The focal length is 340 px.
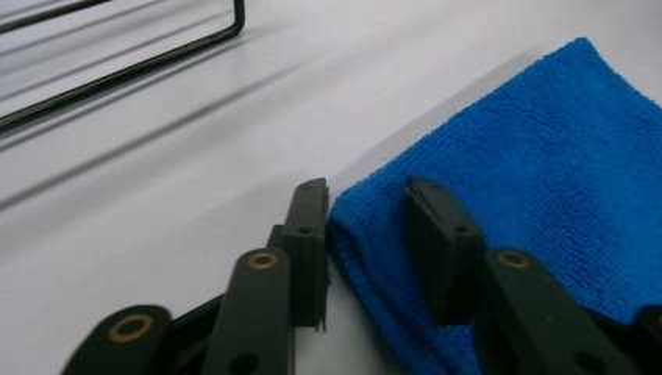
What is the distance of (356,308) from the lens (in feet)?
0.346

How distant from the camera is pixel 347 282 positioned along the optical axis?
0.336 feet

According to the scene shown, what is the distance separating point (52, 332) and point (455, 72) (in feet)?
0.563

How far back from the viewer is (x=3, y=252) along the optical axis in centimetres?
9.7

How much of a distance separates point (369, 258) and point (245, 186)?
5.2cm

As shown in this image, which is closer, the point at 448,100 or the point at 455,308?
the point at 455,308

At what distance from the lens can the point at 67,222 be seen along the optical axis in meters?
0.103

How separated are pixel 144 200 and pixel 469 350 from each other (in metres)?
0.104

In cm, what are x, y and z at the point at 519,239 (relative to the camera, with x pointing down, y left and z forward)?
(1.5, -5.5, 9.8)

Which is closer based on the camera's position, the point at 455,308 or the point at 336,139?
the point at 455,308

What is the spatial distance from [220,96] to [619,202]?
14.0 cm

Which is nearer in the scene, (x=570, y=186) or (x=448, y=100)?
(x=570, y=186)

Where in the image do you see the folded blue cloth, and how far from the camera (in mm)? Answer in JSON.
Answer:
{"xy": [537, 178], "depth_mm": 105}

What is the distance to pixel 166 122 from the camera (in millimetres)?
121

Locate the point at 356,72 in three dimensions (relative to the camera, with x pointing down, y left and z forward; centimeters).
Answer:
(-4.9, -1.1, 14.4)

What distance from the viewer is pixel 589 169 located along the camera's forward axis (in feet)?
0.359

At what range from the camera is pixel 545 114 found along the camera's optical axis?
4.65 inches

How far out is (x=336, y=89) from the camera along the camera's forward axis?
0.139 m

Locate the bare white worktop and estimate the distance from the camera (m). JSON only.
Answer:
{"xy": [194, 194], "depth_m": 0.112}
